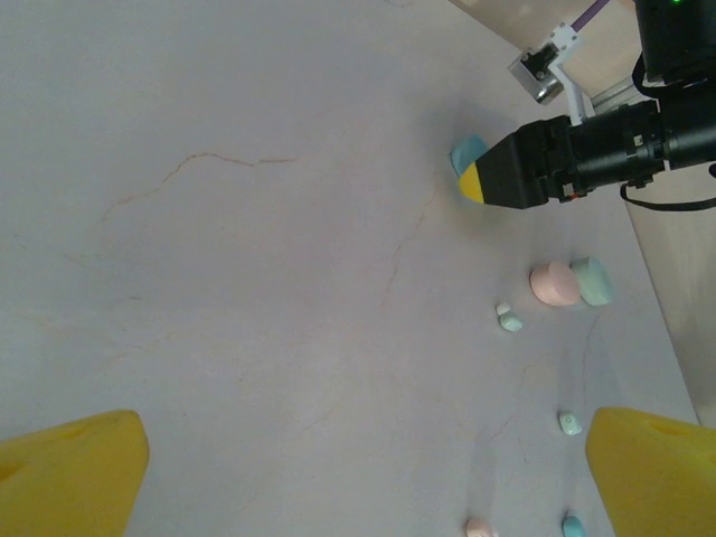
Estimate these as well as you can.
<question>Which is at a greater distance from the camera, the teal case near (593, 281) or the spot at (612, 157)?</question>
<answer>The teal case near (593, 281)</answer>
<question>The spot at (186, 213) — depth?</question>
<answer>23.8 centimetres</answer>
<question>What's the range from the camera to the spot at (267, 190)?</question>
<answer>27.6 centimetres</answer>
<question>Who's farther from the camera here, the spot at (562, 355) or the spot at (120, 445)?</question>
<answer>The spot at (562, 355)</answer>
